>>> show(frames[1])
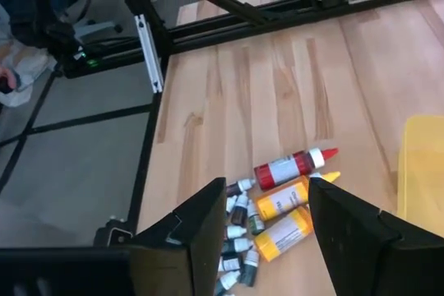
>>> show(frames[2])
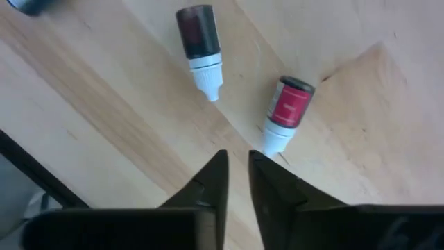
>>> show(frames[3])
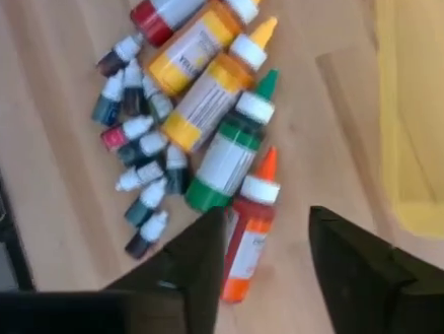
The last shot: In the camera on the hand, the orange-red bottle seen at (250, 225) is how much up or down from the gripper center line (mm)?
down by 70
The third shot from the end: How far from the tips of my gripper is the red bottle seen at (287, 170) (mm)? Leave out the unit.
259
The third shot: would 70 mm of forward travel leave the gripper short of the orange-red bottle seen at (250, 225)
yes
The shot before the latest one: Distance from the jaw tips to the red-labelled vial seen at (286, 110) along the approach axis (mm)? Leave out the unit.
16
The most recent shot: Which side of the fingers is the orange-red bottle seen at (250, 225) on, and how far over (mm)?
left by 5
